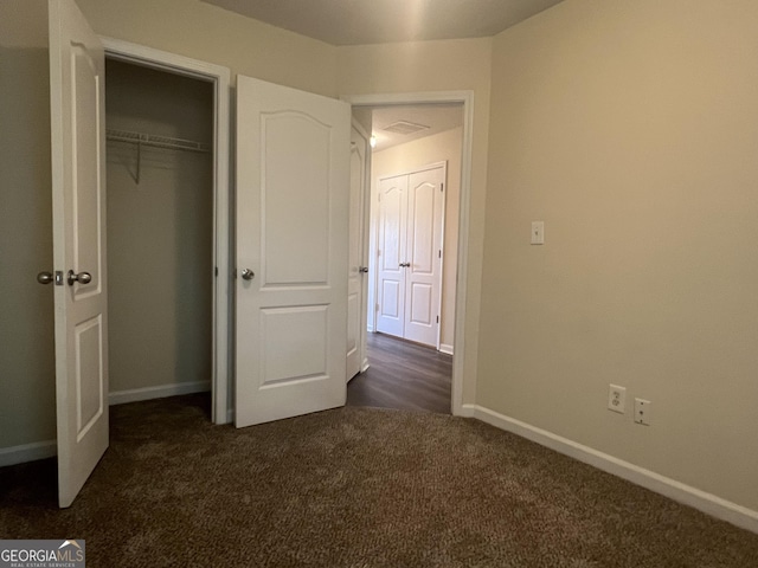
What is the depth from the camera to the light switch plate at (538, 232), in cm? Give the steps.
Edges: (537, 220), (537, 245)
Physical span across the view: about 13.2 cm
Span in the image = 245 - 220 = 25 px
Focal length: about 420 px
Depth = focal length * physical span / span in the image = 420 * 13.2 / 25 = 221.8 cm
